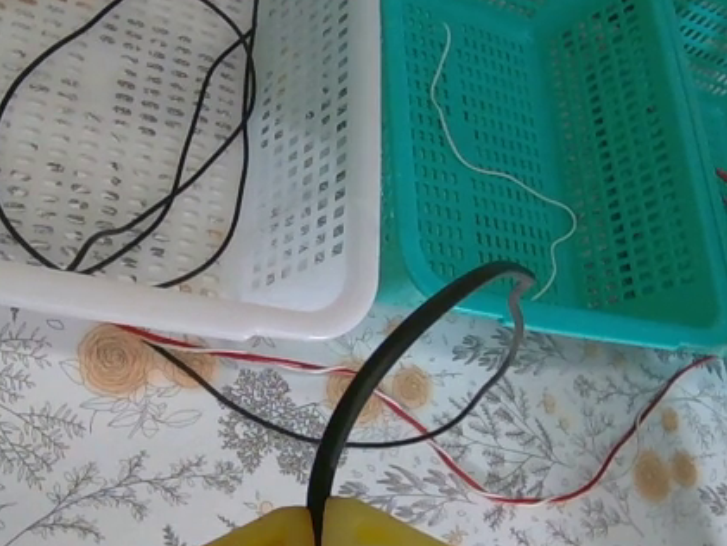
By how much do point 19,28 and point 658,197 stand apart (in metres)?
0.444

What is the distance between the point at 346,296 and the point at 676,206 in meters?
0.301

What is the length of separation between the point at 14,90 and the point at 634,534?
0.507 meters

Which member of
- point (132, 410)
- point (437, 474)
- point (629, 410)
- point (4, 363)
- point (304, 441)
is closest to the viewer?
point (4, 363)

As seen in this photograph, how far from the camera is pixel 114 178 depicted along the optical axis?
0.381 metres

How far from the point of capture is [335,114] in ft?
1.216

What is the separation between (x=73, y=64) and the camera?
389 mm

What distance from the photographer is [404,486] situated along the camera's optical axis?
16.36 inches

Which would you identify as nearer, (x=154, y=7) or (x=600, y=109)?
(x=154, y=7)

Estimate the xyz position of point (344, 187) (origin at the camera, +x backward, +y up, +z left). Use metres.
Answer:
(-0.346, 0.043, 0.010)

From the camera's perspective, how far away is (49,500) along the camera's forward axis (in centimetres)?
31.2

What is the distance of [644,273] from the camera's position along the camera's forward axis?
50.4cm

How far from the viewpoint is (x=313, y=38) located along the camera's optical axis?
0.409 meters

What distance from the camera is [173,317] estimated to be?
267mm

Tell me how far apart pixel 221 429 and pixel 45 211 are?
0.154 metres

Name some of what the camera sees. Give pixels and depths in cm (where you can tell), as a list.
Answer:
- white cable [503, 175]
- red cable [531, 501]
- white basket [330, 137]: 36.8 cm
- black cable [398, 334]

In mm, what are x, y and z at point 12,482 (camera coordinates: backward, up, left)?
(-307, -101, 169)

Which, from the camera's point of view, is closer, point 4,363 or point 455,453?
point 4,363
